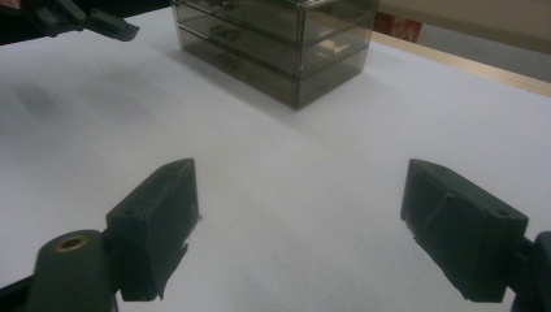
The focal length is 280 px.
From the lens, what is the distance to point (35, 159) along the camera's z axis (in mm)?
253

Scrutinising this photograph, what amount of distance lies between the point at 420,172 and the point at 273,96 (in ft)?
0.835

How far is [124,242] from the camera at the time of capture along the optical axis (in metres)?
0.063

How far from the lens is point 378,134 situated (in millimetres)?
282

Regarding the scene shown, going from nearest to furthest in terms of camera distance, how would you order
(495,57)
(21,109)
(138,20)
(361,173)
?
(361,173), (21,109), (138,20), (495,57)

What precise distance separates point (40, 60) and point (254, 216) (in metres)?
0.402

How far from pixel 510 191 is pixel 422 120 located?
0.340 ft

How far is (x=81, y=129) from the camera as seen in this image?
0.285 meters

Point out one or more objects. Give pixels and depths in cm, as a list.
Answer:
- box [280, 46]: 27.8 cm

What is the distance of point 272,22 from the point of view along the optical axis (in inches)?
10.71

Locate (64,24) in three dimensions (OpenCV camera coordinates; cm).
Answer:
(-18.4, -11.5, 24.5)

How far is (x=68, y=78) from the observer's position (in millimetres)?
356

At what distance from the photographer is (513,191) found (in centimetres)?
23.0

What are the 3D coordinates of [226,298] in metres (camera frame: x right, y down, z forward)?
(-0.029, 0.086, 0.169)

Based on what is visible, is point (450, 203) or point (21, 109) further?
point (21, 109)

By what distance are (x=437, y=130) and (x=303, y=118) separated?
13.7 cm

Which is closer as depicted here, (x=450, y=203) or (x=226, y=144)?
(x=450, y=203)

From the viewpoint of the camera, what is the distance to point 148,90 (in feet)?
1.111
